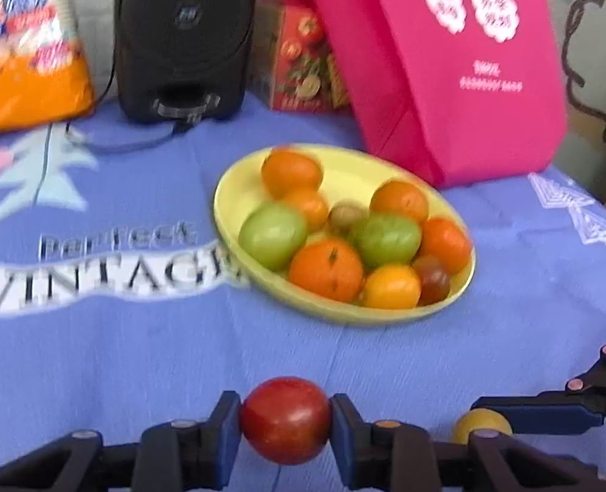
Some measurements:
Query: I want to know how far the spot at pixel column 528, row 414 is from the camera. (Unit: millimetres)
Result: 163 millimetres
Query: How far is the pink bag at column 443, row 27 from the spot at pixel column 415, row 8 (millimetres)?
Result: 41 millimetres
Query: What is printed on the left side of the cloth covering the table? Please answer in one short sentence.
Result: It has the words "Perfect VINTAGE" and a pale tree shape.
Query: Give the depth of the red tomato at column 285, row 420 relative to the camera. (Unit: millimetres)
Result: 131 millimetres
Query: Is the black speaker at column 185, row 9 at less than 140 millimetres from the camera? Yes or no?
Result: No
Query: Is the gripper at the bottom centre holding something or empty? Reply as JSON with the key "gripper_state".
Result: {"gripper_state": "holding something"}
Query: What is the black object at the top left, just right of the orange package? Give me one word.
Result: Speaker
